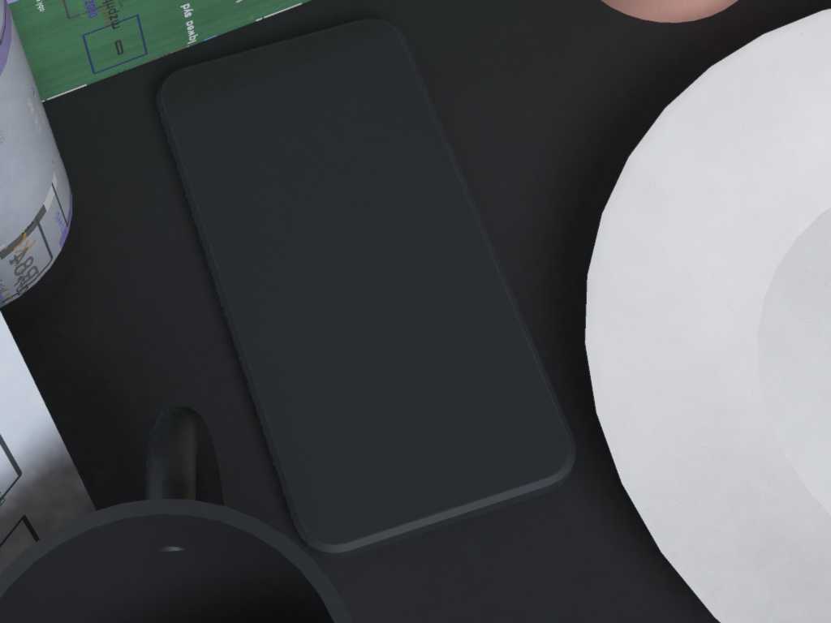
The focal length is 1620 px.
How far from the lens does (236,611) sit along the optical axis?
0.345 metres

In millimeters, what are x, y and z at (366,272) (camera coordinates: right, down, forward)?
(-13, -10, 439)

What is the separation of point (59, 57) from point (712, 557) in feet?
0.748

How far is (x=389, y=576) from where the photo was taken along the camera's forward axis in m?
0.408

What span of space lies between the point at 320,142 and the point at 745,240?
0.122 m

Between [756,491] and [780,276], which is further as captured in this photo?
[780,276]

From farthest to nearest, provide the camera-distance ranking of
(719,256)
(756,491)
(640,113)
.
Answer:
1. (640,113)
2. (719,256)
3. (756,491)

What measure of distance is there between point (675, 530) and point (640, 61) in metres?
0.157

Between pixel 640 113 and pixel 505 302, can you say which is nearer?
pixel 505 302

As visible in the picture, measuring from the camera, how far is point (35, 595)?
0.301 m

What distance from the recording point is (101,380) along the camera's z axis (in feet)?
1.420

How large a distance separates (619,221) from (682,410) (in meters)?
0.054

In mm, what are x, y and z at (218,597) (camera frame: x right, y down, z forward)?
(-41, 60, 339)

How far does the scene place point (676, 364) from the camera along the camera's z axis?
1.382ft

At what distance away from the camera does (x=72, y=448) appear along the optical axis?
424 mm

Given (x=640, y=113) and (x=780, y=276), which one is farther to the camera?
(x=640, y=113)

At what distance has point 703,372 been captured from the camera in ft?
1.391

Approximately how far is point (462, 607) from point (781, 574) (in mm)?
79

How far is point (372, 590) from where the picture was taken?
0.406m

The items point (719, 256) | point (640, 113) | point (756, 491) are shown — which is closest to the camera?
point (756, 491)

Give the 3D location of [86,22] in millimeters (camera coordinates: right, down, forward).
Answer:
(-92, -81, 453)

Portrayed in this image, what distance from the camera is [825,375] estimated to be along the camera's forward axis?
43.0cm

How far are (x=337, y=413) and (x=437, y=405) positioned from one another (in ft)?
0.085
